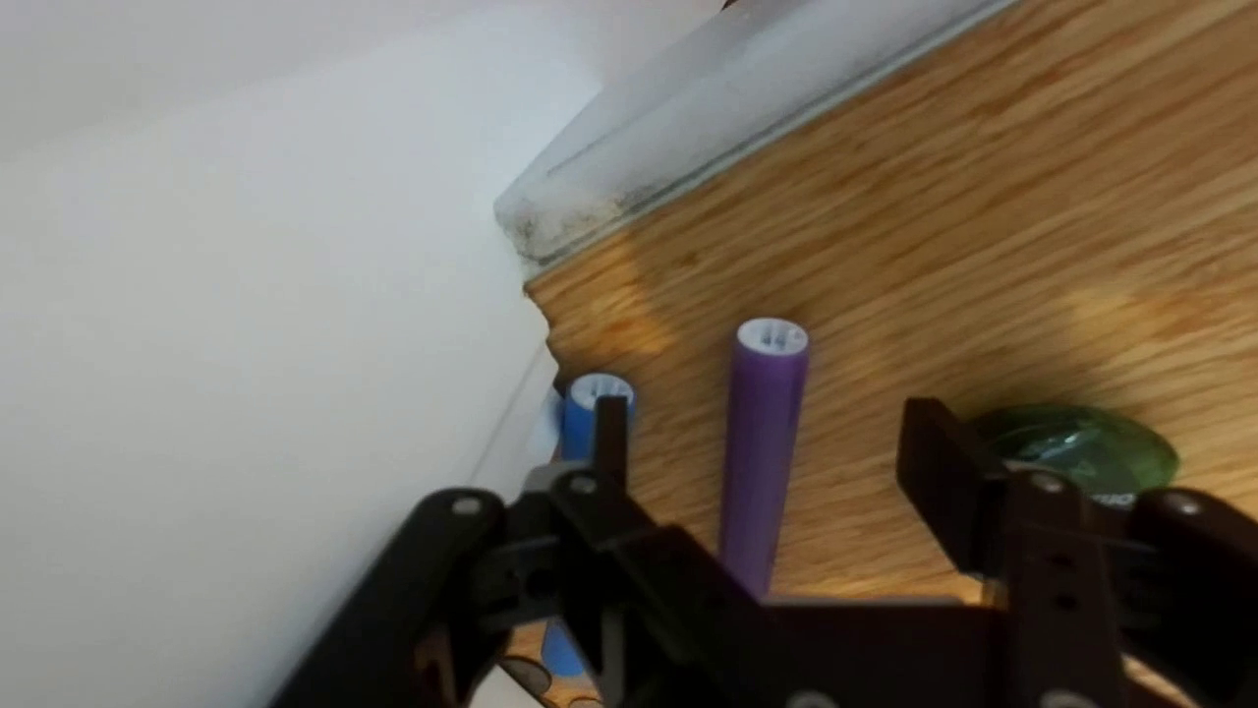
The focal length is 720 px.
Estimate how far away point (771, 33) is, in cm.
15.0
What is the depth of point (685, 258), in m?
0.17
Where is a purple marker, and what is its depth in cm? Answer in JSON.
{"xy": [771, 342], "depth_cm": 17.1}
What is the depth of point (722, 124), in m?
0.16
